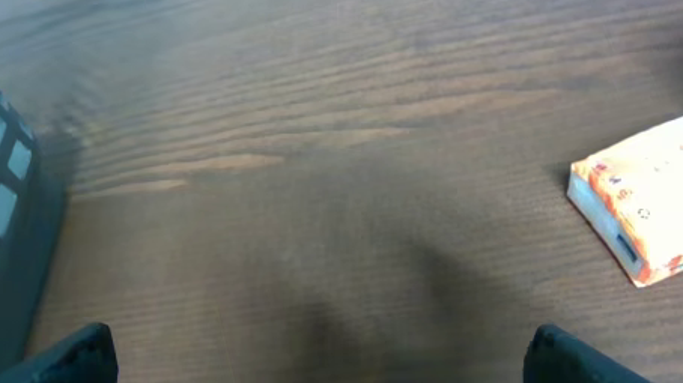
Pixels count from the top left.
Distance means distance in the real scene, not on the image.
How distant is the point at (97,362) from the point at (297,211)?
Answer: 174 millimeters
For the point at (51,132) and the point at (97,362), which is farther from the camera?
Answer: The point at (51,132)
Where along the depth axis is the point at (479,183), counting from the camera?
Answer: 250 millimeters
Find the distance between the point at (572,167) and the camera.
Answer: 222 millimeters
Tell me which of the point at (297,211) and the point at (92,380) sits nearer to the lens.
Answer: The point at (92,380)
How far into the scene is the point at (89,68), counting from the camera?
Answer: 388 millimeters
